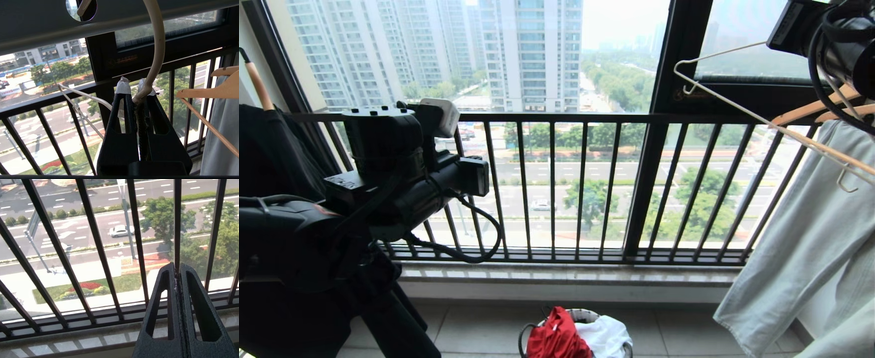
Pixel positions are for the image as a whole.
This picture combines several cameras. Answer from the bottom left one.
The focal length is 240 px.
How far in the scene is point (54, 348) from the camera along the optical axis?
114.7cm

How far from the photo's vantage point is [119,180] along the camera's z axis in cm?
68.9

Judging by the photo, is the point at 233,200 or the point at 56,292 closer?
the point at 233,200

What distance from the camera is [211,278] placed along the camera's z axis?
0.987m

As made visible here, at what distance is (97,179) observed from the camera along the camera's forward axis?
689 millimetres

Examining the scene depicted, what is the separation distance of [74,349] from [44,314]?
217mm

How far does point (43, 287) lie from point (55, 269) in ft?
0.331

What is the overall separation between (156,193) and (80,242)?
0.312 meters

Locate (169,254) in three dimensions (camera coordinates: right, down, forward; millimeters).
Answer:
(194, -54, 887)

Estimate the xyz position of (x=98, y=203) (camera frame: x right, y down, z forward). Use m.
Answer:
(-0.062, -0.199, 0.737)

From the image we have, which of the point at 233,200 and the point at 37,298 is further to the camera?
the point at 37,298

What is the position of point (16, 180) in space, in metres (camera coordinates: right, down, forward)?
(-0.274, -0.237, 0.690)

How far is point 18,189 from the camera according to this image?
2.324 feet

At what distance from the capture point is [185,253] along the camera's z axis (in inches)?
34.65

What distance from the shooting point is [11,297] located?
3.298ft

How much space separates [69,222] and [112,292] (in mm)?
354

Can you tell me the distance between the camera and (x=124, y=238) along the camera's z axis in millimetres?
834

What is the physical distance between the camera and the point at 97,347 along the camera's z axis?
1107mm

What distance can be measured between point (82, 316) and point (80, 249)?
16.37 inches

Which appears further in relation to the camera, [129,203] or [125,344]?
[125,344]

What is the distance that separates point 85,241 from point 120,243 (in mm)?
120
